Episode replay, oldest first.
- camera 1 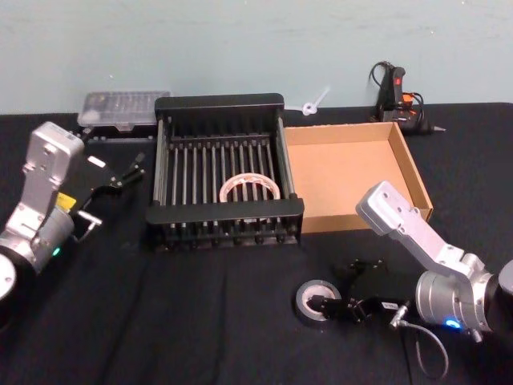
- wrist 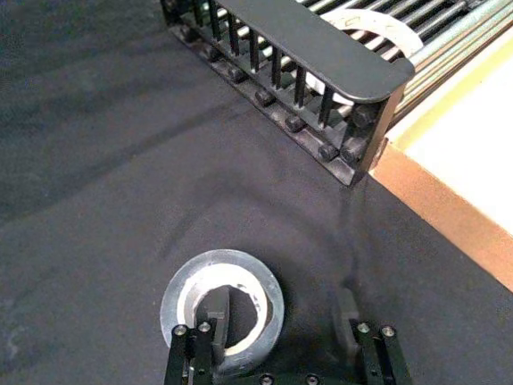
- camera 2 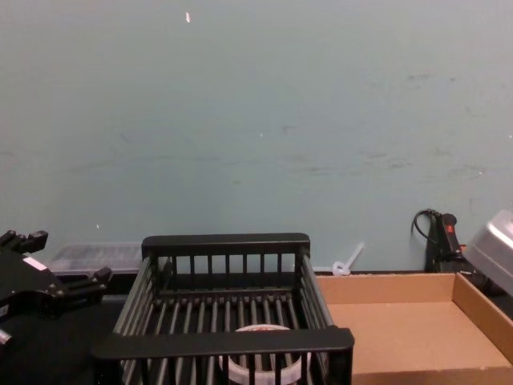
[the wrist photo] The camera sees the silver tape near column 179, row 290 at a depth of 183 millimetres.
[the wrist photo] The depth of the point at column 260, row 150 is 238 millimetres.
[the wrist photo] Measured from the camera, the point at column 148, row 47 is 293 millimetres away.
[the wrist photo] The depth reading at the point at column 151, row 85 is 272 millimetres.
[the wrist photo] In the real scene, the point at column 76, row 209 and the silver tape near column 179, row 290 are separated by 92 millimetres, point to point.
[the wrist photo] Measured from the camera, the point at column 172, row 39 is 297 millimetres away.
